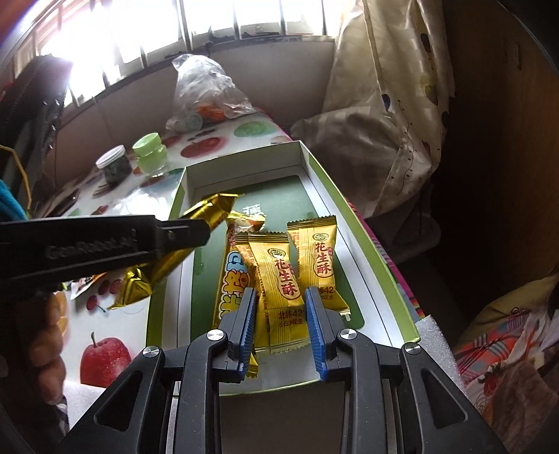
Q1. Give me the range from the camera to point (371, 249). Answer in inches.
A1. Roughly 5.0 inches from the viewpoint.

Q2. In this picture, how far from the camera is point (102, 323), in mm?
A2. Close to 145 millimetres.

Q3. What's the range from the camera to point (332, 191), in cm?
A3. Its depth is about 17.8 centimetres.

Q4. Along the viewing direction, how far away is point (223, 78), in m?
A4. The depth is 0.356 metres.

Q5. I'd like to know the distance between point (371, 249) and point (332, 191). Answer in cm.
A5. 7.1 centimetres or so.

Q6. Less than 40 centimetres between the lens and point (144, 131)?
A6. no

